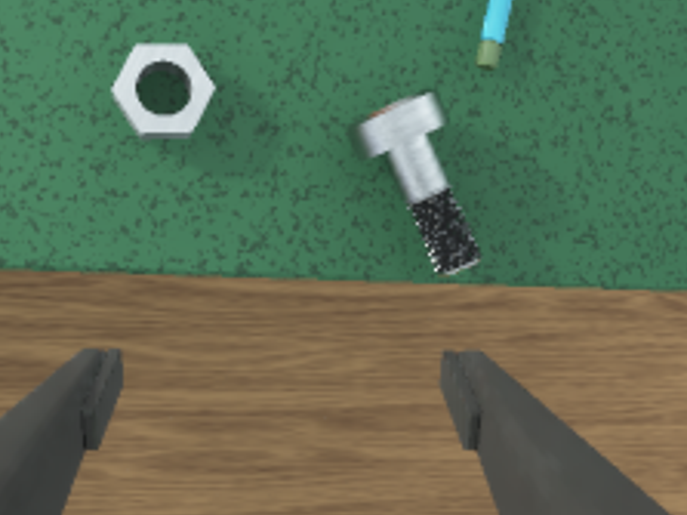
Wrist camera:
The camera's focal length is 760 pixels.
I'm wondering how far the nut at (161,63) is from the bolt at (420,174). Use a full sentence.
The distance of the bolt at (420,174) from the nut at (161,63) is about 10.4 cm.
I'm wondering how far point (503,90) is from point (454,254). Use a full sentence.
The distance of point (454,254) from point (503,90) is about 8.2 cm.
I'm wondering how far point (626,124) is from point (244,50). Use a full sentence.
The distance of point (244,50) from point (626,124) is about 17.1 cm.
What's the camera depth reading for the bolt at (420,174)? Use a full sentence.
From the lens, the bolt at (420,174) is about 28.4 cm away.
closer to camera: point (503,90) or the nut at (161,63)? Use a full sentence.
Between point (503,90) and the nut at (161,63), the one more in the foreground is the nut at (161,63).
